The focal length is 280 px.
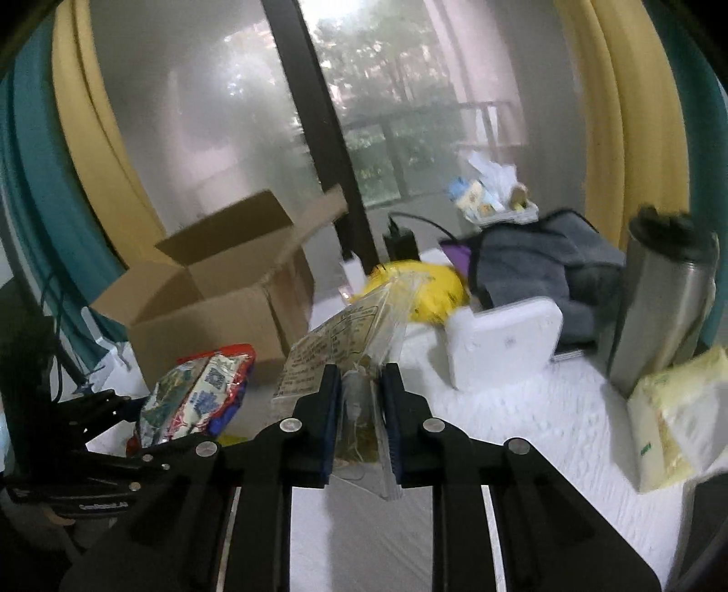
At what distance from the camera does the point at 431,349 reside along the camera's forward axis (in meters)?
0.314

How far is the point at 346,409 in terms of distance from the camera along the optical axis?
103mm

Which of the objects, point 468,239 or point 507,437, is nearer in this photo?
point 507,437

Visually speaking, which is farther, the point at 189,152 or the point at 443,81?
the point at 189,152

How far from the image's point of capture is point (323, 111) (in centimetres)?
40.1

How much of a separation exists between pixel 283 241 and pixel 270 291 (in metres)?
0.233

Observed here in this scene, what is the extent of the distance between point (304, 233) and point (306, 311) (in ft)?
0.496

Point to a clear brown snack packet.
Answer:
(336, 346)

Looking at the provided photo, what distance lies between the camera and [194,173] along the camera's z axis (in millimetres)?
479

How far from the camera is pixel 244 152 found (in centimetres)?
47.5

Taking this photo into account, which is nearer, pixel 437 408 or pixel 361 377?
pixel 361 377

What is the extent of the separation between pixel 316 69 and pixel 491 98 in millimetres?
336

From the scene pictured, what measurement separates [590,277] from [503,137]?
15.08 inches

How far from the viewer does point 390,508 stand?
0.570ft

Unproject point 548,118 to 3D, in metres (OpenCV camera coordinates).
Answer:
(0.402, -0.384, 0.402)

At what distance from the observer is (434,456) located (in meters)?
0.064

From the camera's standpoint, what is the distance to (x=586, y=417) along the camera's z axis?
16.8cm

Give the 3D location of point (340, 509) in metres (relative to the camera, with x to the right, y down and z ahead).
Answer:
(-0.017, 0.174, 0.183)
